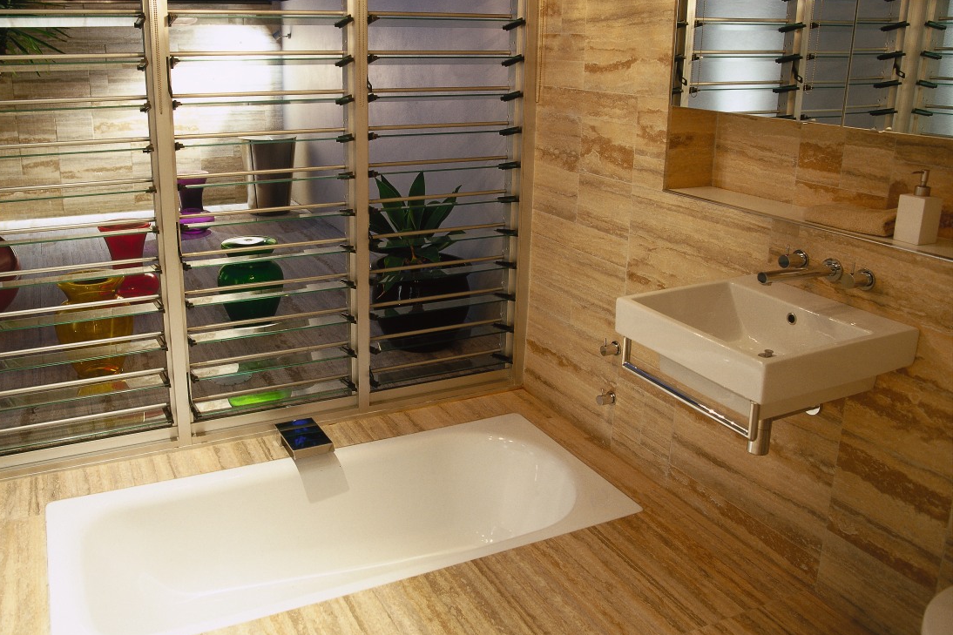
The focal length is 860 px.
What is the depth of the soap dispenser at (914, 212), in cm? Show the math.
Edge pixels: (925, 169), (914, 245)
True size ≈ 17.7 cm
Size in the image = √((925 − 914)² + (245 − 169)²) = 77 px
Distance = focal length × true size / size in the image = 860 × 17.7 / 77 = 197.7 cm
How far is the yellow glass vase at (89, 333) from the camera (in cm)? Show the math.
Edge pixels: (94, 278), (94, 392)
True size ≈ 41.2 cm
Size in the image = 392 − 278 = 114 px
Distance = focal length × true size / size in the image = 860 × 41.2 / 114 = 310.8 cm
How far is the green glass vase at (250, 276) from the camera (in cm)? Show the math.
Edge pixels: (249, 236), (249, 319)
True size ≈ 32.0 cm
Size in the image = 319 − 236 = 83 px
Distance = focal length × true size / size in the image = 860 × 32.0 / 83 = 331.6 cm
